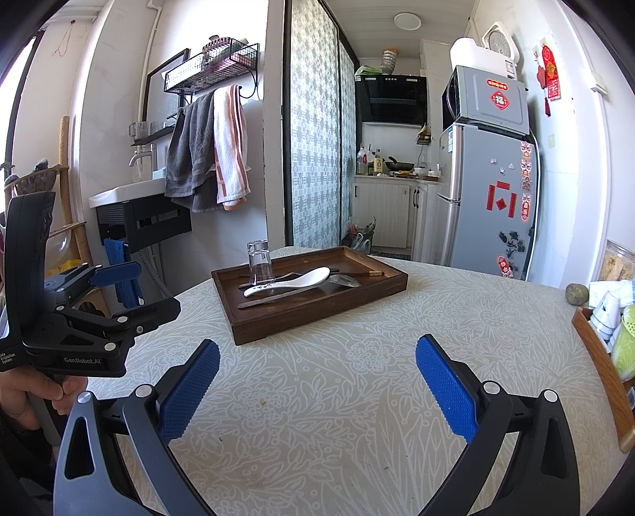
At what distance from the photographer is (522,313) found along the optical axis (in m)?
0.288

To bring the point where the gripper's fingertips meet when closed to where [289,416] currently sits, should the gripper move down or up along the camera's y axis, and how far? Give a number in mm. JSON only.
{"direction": "down", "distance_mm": 87}

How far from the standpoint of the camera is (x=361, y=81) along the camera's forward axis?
1.942m

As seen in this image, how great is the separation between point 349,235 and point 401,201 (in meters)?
0.576

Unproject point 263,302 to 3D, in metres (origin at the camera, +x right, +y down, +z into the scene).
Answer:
(-0.074, 0.047, 0.326)

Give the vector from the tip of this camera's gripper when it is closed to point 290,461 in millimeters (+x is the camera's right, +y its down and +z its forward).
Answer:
(-20, 103, 5)

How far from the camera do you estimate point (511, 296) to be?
1.113 feet

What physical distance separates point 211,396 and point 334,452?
12.1 cm

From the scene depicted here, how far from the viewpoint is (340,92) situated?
1576mm

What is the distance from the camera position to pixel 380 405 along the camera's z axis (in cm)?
18.2

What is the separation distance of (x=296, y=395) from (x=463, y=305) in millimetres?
287

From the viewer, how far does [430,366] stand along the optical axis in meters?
0.091

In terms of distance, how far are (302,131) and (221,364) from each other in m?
1.154

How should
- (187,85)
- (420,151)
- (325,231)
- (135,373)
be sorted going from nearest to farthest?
(135,373) → (187,85) → (325,231) → (420,151)

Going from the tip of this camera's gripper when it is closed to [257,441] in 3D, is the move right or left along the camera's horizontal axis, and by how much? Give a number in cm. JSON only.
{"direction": "left", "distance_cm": 4.7}

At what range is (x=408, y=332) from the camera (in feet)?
0.913

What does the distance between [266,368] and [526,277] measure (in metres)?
1.080

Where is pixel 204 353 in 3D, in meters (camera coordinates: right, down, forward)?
(-0.047, 0.035, 0.089)

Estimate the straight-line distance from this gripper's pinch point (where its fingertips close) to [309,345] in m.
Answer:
0.144

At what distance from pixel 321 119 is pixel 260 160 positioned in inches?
31.79

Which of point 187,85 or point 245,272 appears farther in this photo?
point 187,85

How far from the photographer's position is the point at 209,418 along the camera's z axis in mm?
164

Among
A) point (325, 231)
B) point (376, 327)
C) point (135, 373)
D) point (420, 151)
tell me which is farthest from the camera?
point (420, 151)

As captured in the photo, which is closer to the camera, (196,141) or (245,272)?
(245,272)

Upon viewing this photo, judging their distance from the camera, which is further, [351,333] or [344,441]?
[351,333]

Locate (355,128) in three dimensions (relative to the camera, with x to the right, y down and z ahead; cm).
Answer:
(38.6, -142.5, 217.2)

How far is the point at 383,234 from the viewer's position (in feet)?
7.288
